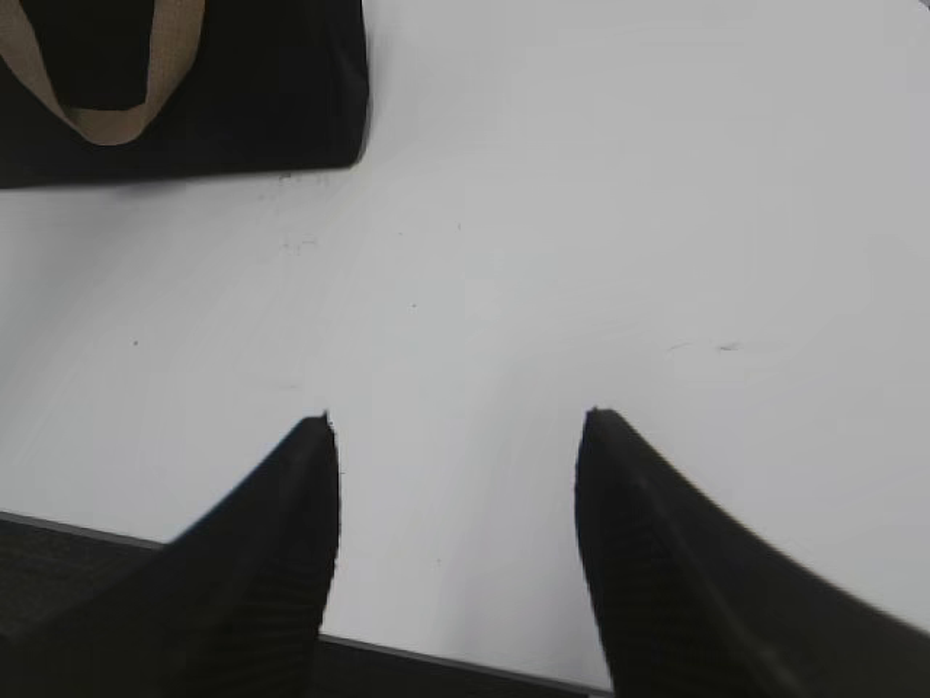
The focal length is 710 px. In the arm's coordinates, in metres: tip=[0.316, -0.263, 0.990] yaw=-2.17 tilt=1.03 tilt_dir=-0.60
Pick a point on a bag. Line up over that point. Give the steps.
Bag: pixel (121, 87)
Going straight down, the gripper lands at: (456, 678)
Gap right in the picture ≈ -0.184 m
Gap up in the picture ≈ 0.291 m
Picture right, in the arm's axes = (cos(yaw), sin(yaw)) = (cos(-2.17), sin(-2.17)) = (-0.564, -0.826)
Picture up, in the arm's axes = (-sin(yaw), cos(yaw)) = (0.826, -0.564)
Move = gap right * picture right + gap up * picture up = -0.184 * (-0.564, -0.826) + 0.291 * (0.826, -0.564) = (0.344, -0.012) m
New position = tip + move = (0.316, -0.263) + (0.344, -0.012) = (0.660, -0.275) m
Distance to move = sqrt(0.344^2 + (-0.012)^2) = 0.344 m
Lined up to begin with (within 0.02 m)? 0.344 >= 0.02, so no
